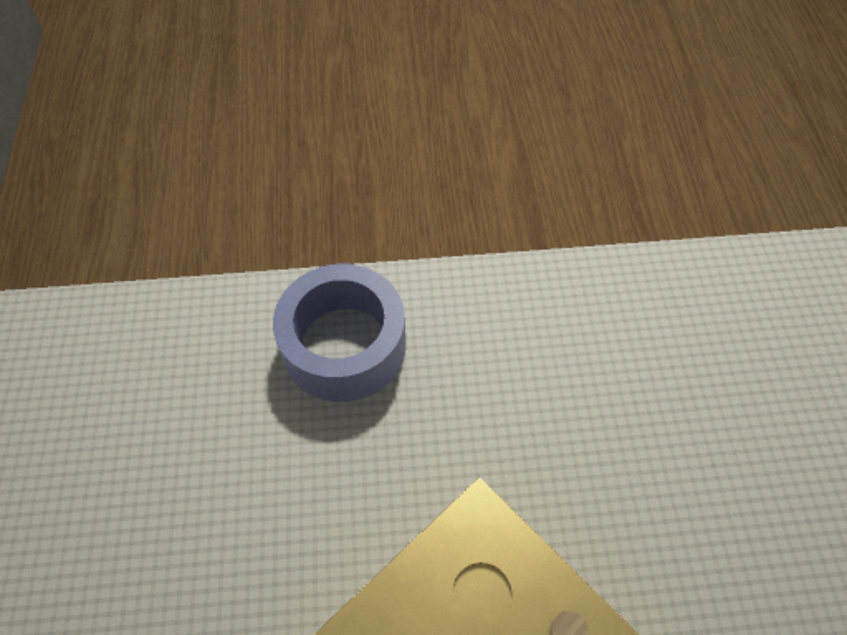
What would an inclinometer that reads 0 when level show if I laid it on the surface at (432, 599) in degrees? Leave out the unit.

0

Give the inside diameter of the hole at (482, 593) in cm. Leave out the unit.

4

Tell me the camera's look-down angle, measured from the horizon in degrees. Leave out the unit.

59

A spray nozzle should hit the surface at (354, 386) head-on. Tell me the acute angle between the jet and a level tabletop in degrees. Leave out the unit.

0

